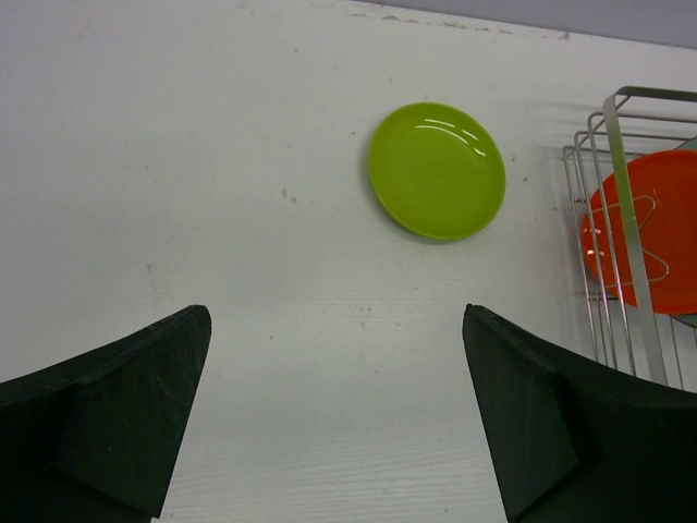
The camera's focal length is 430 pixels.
Operator: Depth of the surface at (652, 329) from the viewer?
Robot: Approx. 34.0 centimeters
Operator: Does the surface at (661, 121) lie beyond 70 centimeters of the camera?
Robot: Nope
Operator: Tell me how far into the scene the surface at (389, 502) sits, measured from the camera.
Robot: Approx. 37.2 centimeters
Operator: Quick one: depth of the surface at (475, 259)?
Robot: Approx. 43.8 centimeters
Operator: From this vantage point, how far off is the surface at (266, 432)?
Robot: Approx. 36.3 centimeters
Operator: Can you measure the surface at (557, 207) to the surface at (652, 329)?
Robot: Approx. 17.8 centimeters
Operator: Is the surface at (557, 207) further away from the camera than the surface at (173, 410)?
Robot: Yep
